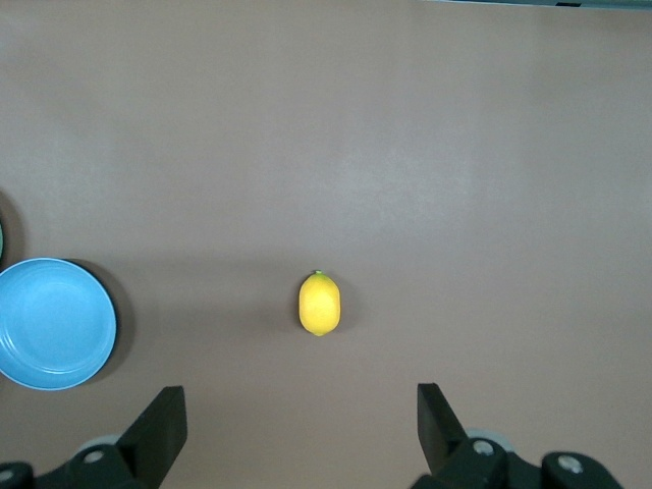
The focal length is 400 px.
The lemon at column 320, row 292 sideways from the fingers: how far in cm?
=> Roughly 0.3 centimeters right.
Along the gripper's pointing direction, would the lemon at column 320, row 292 lie beyond a 67 centimeters advance? Reply YES or NO.
=> NO
